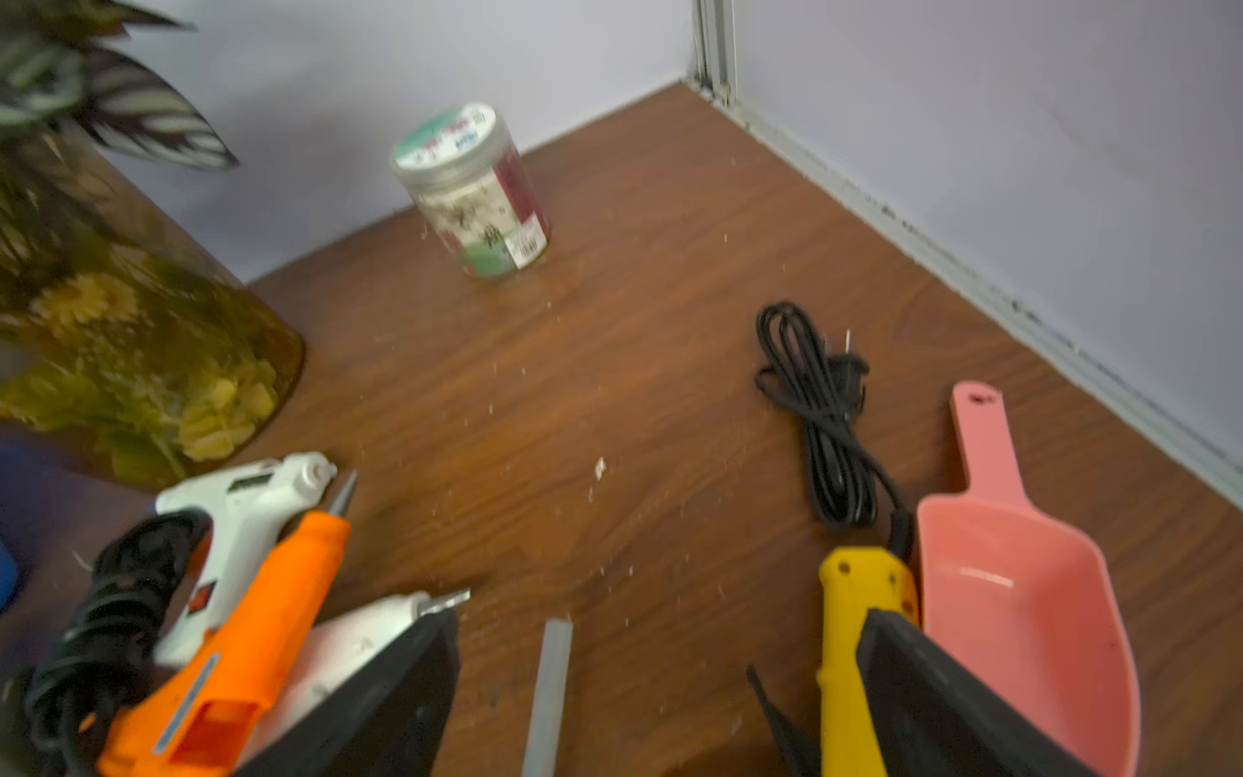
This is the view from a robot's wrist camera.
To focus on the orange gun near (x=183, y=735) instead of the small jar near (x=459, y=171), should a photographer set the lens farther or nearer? Nearer.
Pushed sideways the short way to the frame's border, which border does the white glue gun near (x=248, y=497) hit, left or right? Left.
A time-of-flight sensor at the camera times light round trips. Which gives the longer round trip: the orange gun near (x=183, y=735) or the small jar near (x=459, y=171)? The small jar.
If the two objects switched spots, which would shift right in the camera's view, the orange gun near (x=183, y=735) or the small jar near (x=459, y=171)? The orange gun.
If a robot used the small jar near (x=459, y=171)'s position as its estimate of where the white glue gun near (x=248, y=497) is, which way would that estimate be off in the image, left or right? Right.
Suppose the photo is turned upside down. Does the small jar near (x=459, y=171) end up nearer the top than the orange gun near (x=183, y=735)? No.
